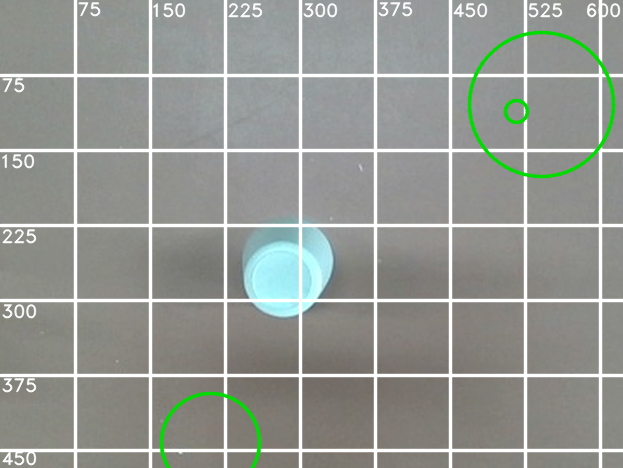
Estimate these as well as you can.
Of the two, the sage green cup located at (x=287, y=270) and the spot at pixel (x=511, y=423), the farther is the spot at pixel (x=511, y=423).
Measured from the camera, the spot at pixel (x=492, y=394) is 56.4 centimetres away.
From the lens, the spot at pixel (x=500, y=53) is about 52.9 centimetres away.
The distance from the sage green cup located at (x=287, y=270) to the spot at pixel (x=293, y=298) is 2.3 centimetres.
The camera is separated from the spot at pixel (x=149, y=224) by 54.9 centimetres.
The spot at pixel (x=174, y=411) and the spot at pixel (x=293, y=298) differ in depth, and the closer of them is the spot at pixel (x=293, y=298).
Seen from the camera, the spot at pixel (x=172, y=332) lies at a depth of 56.1 centimetres.
